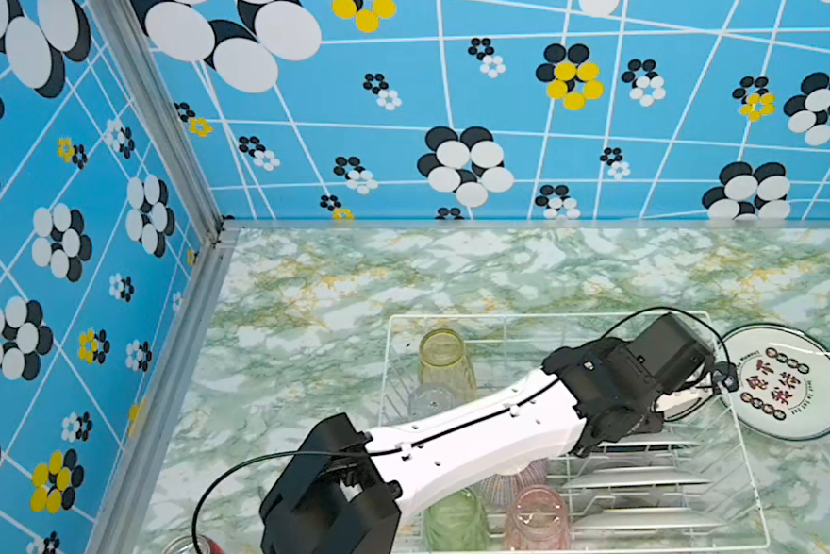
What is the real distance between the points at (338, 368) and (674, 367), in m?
0.573
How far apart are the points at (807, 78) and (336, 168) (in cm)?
76.2
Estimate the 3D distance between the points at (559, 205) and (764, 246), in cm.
36.0
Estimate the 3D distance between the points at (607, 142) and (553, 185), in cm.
12.3
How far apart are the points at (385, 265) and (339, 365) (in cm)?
20.8
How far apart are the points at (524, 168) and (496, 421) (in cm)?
72.3
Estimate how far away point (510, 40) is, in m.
1.005
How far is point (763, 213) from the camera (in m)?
1.249
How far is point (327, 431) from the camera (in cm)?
49.4
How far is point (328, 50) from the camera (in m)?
1.010
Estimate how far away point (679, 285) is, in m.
1.146
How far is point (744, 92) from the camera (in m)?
1.072
